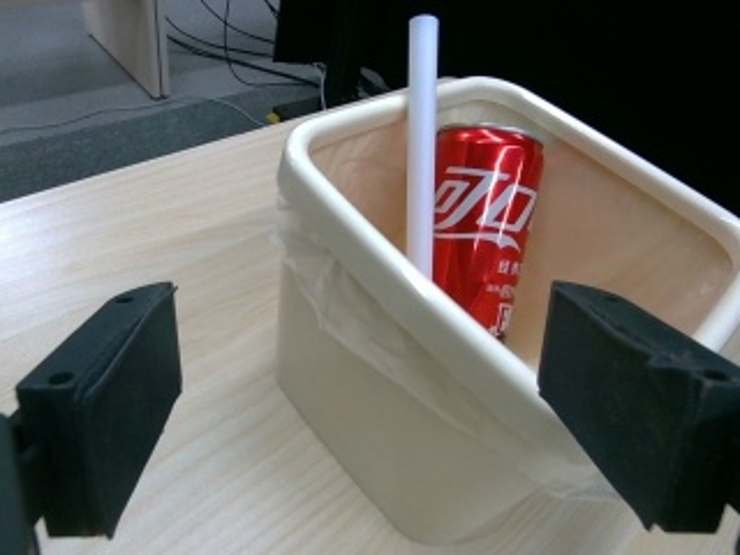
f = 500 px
Prompt: depth of the surface at (x=551, y=357)
Give it in m. Return JSON.
Response: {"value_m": 0.099}

Prompt: Along the viewing direction, how far away is the surface at (x=35, y=137)? Give it in m. Return JSON.
Response: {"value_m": 1.323}

Prompt: distance camera the surface at (x=375, y=54)
Give it in m. Return JSON.
Response: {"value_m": 1.596}

Prompt: Which lies at a shorter distance from the camera: the surface at (x=26, y=285) or the surface at (x=650, y=220)? Return JSON.
Response: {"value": "surface at (x=650, y=220)"}

Prompt: If I'm looking through this camera, how far away is the surface at (x=516, y=241)? Give it in m. Return JSON.
Response: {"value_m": 0.245}

